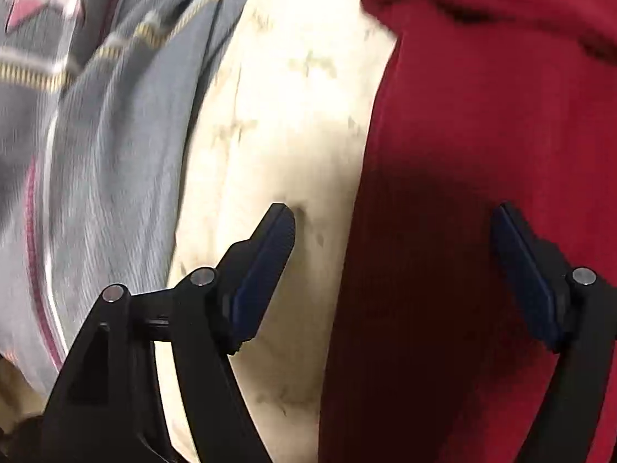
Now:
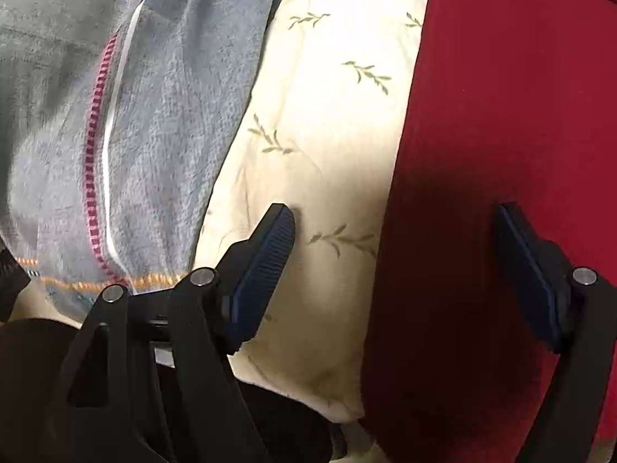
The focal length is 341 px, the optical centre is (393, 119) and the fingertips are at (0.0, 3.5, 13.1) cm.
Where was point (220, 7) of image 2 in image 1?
[140, 101]
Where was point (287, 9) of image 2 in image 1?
[210, 110]
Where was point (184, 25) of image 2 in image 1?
[101, 129]
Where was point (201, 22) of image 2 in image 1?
[121, 123]
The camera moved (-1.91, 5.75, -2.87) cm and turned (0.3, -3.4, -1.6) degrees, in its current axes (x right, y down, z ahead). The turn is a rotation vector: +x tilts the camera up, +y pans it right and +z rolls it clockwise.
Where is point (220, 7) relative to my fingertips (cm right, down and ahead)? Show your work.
Match in image 1: (140, 101)
Lens distortion: too large to triangulate
Depth ≈ 17.3 cm
Right of the camera ≈ -10.1 cm
Down from the camera ≈ -6.5 cm
Offset = (right, down, depth) - fingertips = (-10.1, -6.5, 17.3) - (0.0, 3.5, 13.1) = (-10.1, -10.0, 4.2) cm
Between the fingers? no
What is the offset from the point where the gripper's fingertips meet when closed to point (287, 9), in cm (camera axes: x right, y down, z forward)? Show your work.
Match in image 1: (210, 110)
Lens distortion: too large to triangulate
Depth ≈ 18.2 cm
Right of the camera ≈ -6.1 cm
Down from the camera ≈ -6.3 cm
Offset = (right, down, depth) - fingertips = (-6.1, -6.3, 18.2) - (0.0, 3.5, 13.1) = (-6.1, -9.8, 5.1) cm
Between the fingers? no
